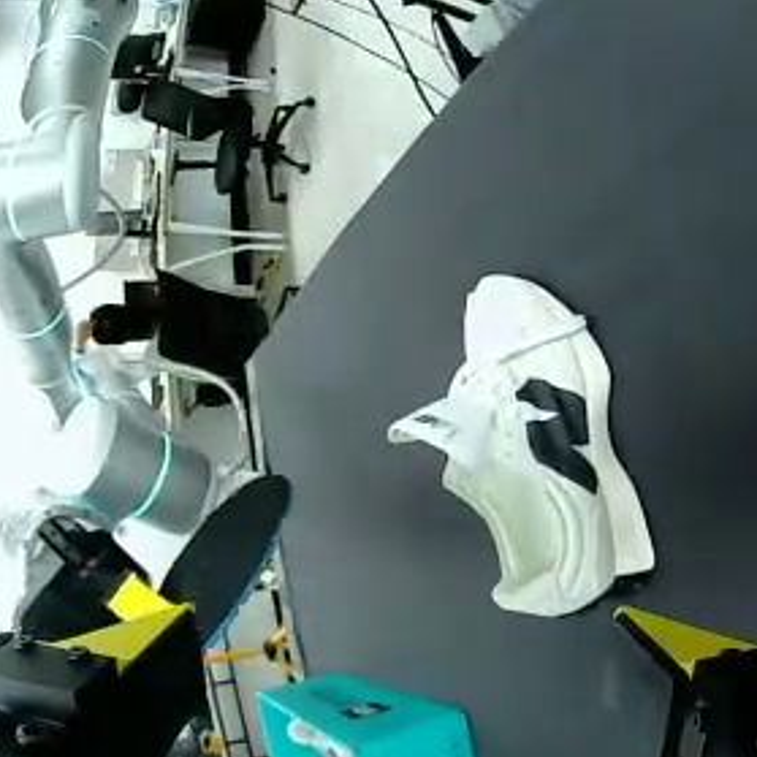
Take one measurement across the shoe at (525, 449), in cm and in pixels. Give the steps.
Real span ~ 14.3 cm
Endpoints: (456, 496), (608, 396)
Span in pixels = sqrt((608 - 456)**2 + (496 - 396)**2) = 182 px
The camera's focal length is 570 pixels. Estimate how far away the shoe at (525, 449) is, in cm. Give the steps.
Distance from the camera = focal length * real span / span in pixels = 570 * 14.3 / 182 = 44.8 cm
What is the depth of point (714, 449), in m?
0.36
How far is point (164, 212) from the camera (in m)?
3.04
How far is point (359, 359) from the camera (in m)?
0.82
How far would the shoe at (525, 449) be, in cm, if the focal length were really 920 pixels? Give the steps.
Distance from the camera = focal length * real span / span in pixels = 920 * 14.3 / 182 = 72.3 cm
